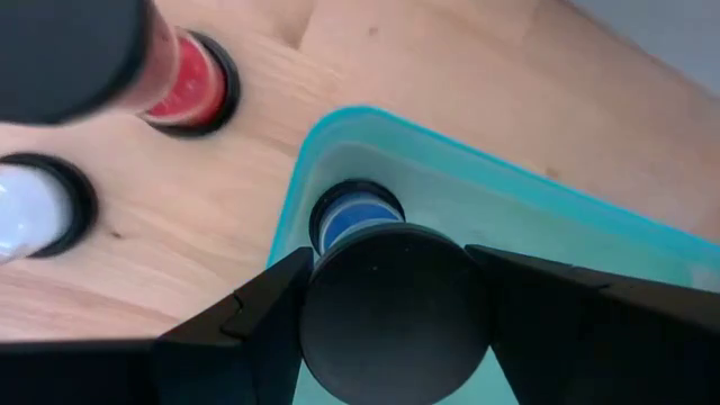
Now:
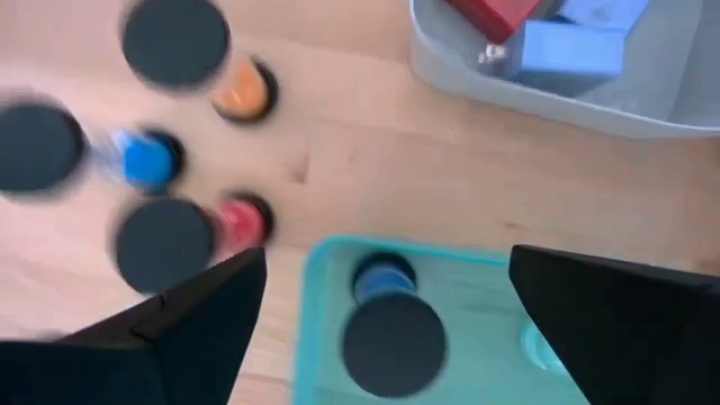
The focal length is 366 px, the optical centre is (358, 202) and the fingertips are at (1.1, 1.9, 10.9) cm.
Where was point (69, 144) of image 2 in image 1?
out of view
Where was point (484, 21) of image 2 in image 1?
out of view
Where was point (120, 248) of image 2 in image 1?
out of view
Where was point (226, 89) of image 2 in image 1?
out of view
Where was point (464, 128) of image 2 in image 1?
[529, 27]
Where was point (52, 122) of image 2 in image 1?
out of view
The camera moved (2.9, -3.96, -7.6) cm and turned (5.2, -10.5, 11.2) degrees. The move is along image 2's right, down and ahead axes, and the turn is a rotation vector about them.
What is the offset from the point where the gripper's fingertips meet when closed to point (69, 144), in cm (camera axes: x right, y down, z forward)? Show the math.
Same point in image 1: out of view, so can't triangulate
Estimated depth ~ 15.7 cm
Right of the camera ~ -12.6 cm
Down from the camera ~ -2.5 cm
From the fingertips = (right, down, depth) - fingertips = (-12.6, -2.5, 15.7) - (1.1, 1.9, 10.9) = (-13.7, -4.4, 4.8) cm
Between the fingers? no
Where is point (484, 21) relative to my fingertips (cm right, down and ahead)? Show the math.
Same point in image 1: out of view, so can't triangulate
Estimated depth ~ 23.2 cm
Right of the camera = (x - centre x) * depth / focal length = (484 - 358) * 23.2 / 366 = 8.0 cm
Down from the camera = (y - centre y) * depth / focal length = (21 - 202) * 23.2 / 366 = -11.5 cm
From the fingertips = (right, down, depth) - fingertips = (8.0, -11.5, 23.2) - (1.1, 1.9, 10.9) = (6.9, -13.4, 12.3) cm
Between the fingers? no
